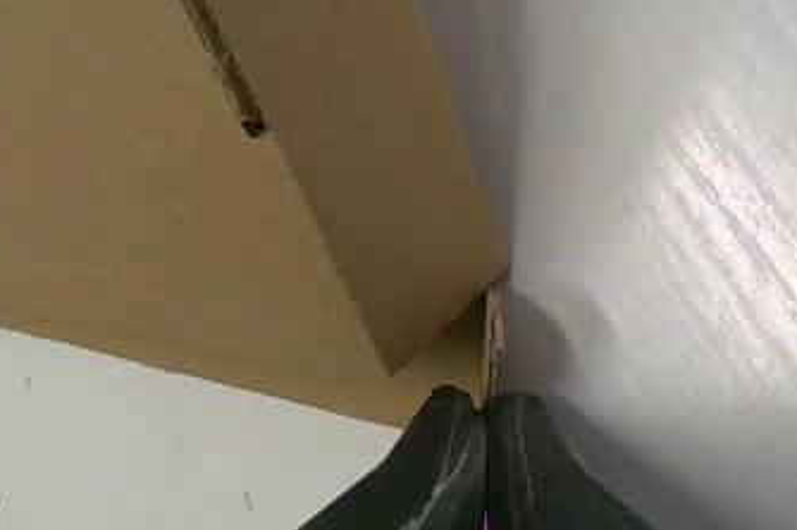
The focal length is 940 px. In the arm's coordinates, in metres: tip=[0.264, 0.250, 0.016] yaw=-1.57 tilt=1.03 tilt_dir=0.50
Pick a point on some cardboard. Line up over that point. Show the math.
Cardboard: pixel (87, 37)
Where the gripper would land: (520, 405)
Gap right in the image ≈ -0.035 m
Gap up in the image ≈ 0.055 m
Image right, in the arm's axes = (cos(yaw), sin(yaw)) = (cos(-1.57), sin(-1.57)) = (0.001, -1.000)
Image up, in the arm's axes = (-sin(yaw), cos(yaw)) = (1.000, 0.001)
Move = gap right × image right + gap up × image up = -0.035 × (0.001, -1.000) + 0.055 × (1.000, 0.001) = (0.055, 0.035) m
Goal = tip + move = (0.264, 0.250) + (0.055, 0.035) = (0.319, 0.285) m
Distance to move = √(0.055² + 0.035²) = 0.065 m
Lined up before moving (within 0.02 m)? 0.065 ≥ 0.02, so no
